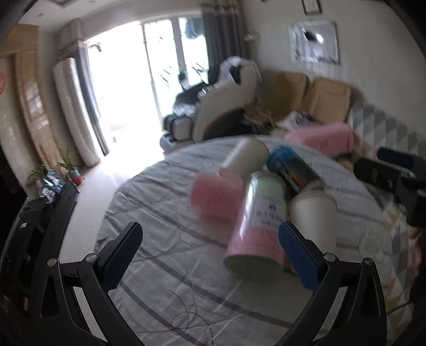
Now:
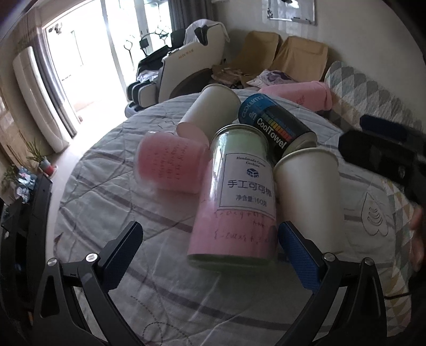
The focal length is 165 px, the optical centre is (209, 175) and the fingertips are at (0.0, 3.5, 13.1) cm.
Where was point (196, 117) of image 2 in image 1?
[234, 164]
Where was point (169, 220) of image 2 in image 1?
[208, 238]
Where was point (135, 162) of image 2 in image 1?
[189, 193]
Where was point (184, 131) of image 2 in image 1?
[225, 174]
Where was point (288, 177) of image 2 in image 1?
[297, 212]
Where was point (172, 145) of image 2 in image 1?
[217, 185]
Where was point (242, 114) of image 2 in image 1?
[270, 163]
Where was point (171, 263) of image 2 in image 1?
[207, 268]
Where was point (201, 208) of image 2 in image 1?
[236, 229]
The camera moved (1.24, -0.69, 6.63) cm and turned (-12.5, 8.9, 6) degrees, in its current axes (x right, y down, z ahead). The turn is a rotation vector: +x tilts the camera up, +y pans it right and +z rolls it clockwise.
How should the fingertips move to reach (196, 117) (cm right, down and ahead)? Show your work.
Match in image 1: (234, 164)
Lens distortion: too large to triangulate
Depth ~ 19.7 cm
Right of the camera ~ -1.6 cm
Down from the camera ~ -7.3 cm
Offset = (right, down, depth) - fingertips = (-1.6, -7.3, 19.7) - (0.0, 3.5, 13.1) = (-1.6, -10.8, 6.6) cm
Would closing now pinch that exact spot? no
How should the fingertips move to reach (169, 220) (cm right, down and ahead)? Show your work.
Match in image 1: (208, 238)
Lens distortion: too large to triangulate
Depth ~ 16.7 cm
Right of the camera ~ -4.3 cm
Down from the camera ~ 4.8 cm
Offset = (right, down, depth) - fingertips = (-4.3, 4.8, 16.7) - (0.0, 3.5, 13.1) = (-4.3, 1.3, 3.6) cm
Would closing now pinch that exact spot? no
